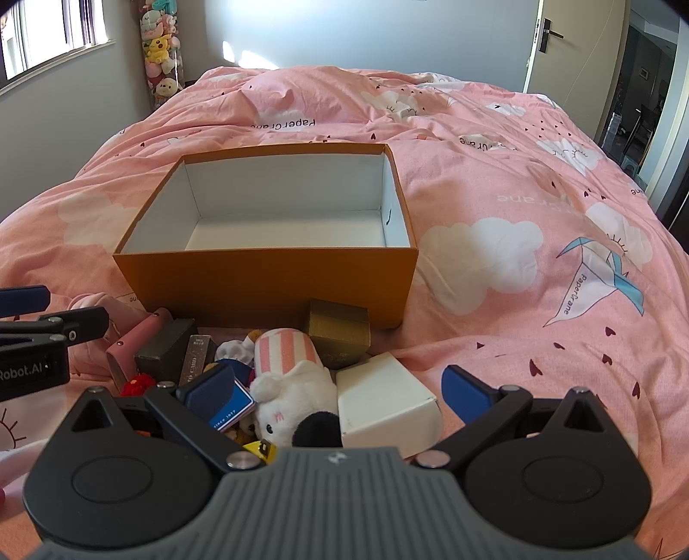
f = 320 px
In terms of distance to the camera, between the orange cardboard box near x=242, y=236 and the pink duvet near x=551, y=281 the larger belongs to the orange cardboard box.
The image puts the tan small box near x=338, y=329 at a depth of 30.5cm.
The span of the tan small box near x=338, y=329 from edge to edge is 6.3cm.
